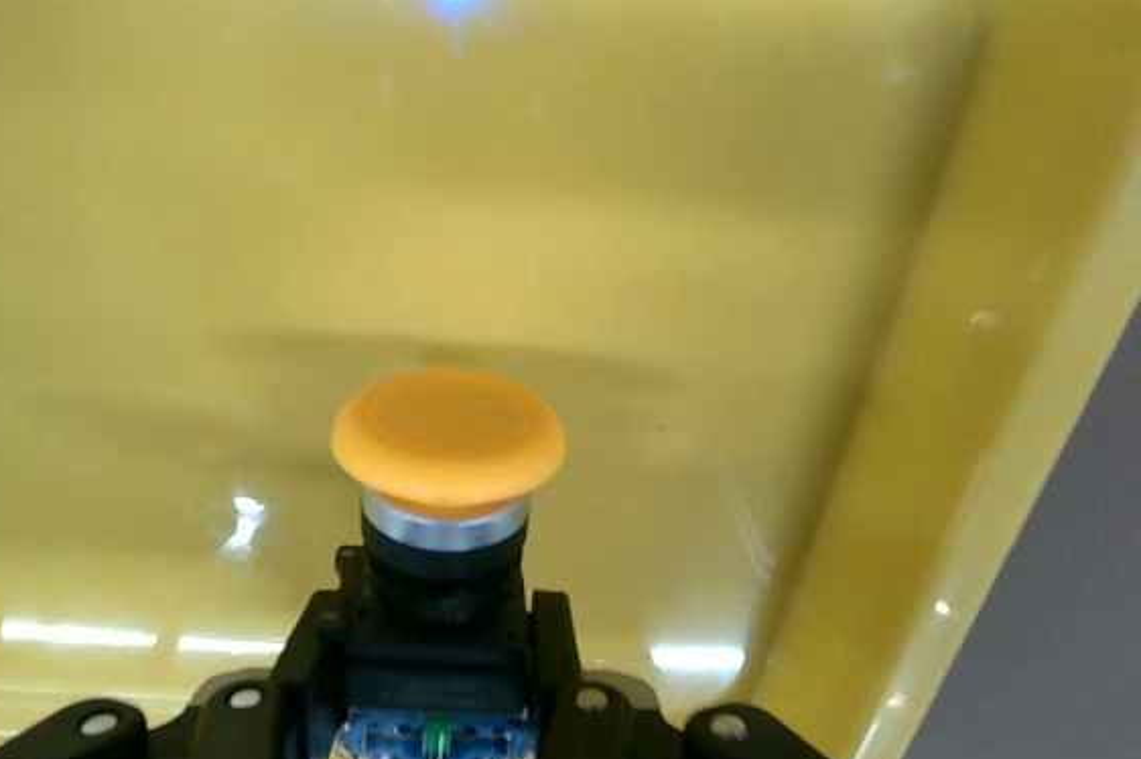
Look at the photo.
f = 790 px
(1) Is it the yellow-orange cap or the yellow tray that's farther from the camera?
Solution: yellow tray
(2) I'd like to know the width of the yellow-orange cap. Report lengths in inches. Digits only.
Solution: 1.4
